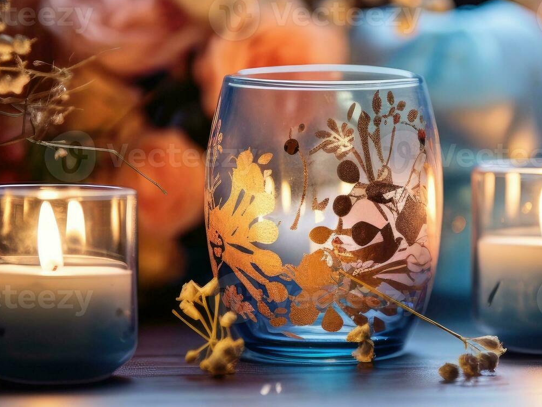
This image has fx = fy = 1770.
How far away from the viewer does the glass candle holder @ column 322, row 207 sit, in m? 0.620 m or so.
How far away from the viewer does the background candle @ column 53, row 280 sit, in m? 0.589 m or so.
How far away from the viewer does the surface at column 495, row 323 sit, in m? 0.665 m or so.
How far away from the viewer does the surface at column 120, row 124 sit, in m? 0.715 m or so.
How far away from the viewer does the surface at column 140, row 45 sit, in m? 0.712 m or so.
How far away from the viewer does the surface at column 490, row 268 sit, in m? 0.668 m or so.
